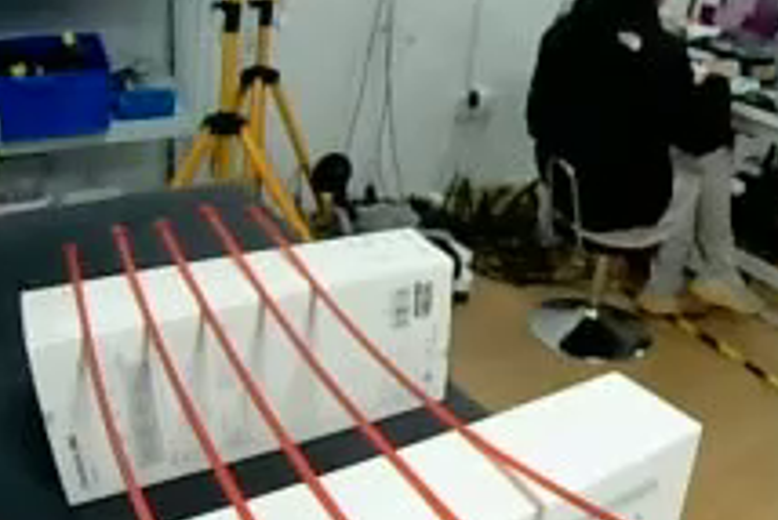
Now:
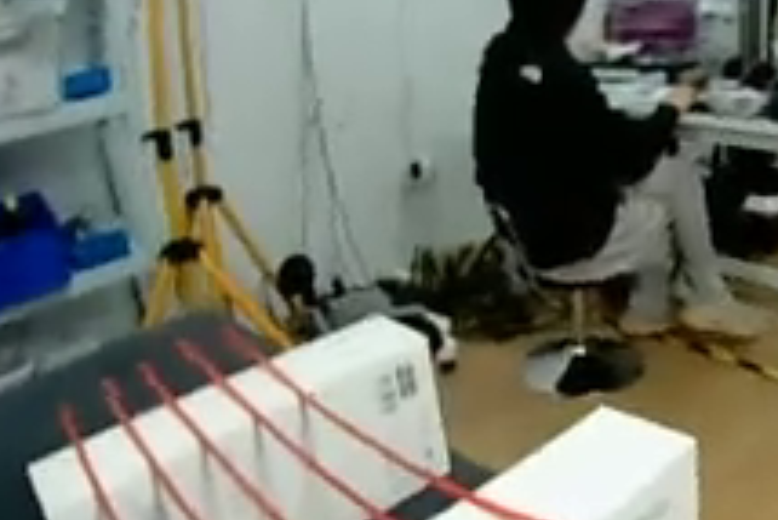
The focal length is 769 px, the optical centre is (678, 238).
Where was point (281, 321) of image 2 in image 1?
[306, 214]
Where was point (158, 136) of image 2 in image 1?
[228, 7]
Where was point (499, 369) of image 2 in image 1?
[510, 312]
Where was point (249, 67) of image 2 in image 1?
out of view
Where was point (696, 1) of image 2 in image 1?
out of view
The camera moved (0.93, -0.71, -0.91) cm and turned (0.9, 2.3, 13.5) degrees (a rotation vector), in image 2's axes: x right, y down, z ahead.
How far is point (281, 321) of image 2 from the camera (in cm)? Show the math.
Same point in image 1: (306, 214)
Lens distortion: too large to triangulate
Depth ≈ 239.5 cm
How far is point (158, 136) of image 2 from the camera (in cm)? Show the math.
Same point in image 1: (228, 7)
Lens distortion: too large to triangulate
Depth ≈ 156.3 cm
